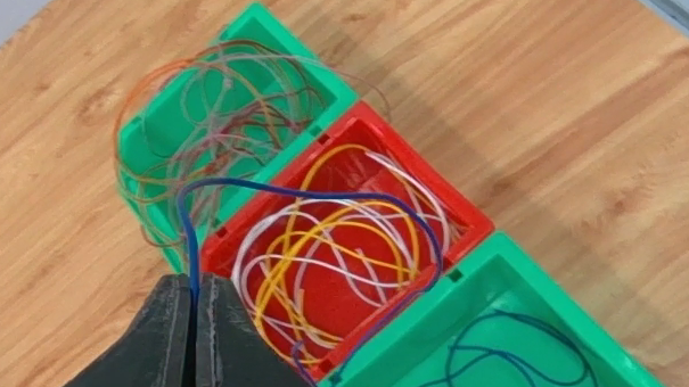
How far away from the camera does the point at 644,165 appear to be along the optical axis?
499mm

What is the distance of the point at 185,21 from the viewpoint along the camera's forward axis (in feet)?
2.136

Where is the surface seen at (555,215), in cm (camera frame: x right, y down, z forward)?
(13.0, 1.5, 50.3)

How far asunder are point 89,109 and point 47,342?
21.6 cm

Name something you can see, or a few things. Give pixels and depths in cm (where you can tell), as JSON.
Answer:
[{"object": "blue cable", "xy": [363, 197]}, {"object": "red bin", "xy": [345, 243], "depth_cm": 49.7}]

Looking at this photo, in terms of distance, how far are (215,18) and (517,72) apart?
259 mm

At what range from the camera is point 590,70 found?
53.0cm

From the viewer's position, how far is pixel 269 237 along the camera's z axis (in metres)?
0.495

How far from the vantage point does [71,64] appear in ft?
2.224

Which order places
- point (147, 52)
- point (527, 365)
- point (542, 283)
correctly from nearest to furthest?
1. point (542, 283)
2. point (527, 365)
3. point (147, 52)

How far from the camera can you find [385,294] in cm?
49.6

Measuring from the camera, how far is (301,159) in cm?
47.7

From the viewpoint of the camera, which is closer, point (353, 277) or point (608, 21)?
point (353, 277)

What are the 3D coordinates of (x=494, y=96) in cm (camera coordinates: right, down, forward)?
(10.0, -6.7, 54.2)

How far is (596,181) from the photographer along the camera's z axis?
50.4 cm

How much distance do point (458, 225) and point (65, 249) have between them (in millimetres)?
342

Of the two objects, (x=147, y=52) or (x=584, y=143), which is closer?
(x=584, y=143)

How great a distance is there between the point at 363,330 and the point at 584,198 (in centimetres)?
17.1
